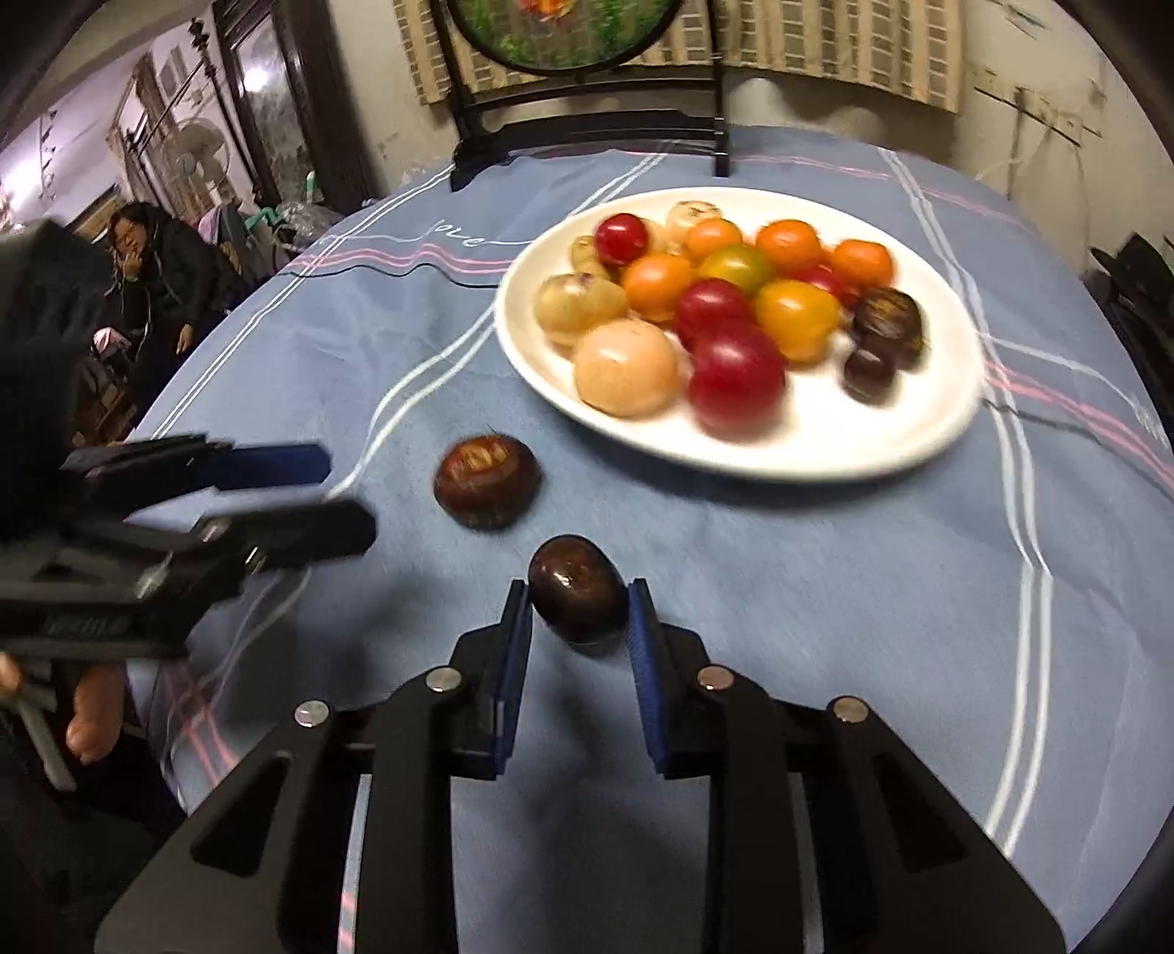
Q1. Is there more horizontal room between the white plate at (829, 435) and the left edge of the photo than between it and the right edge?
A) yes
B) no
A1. A

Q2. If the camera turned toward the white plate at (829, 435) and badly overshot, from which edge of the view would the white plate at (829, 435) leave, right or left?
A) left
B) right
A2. A

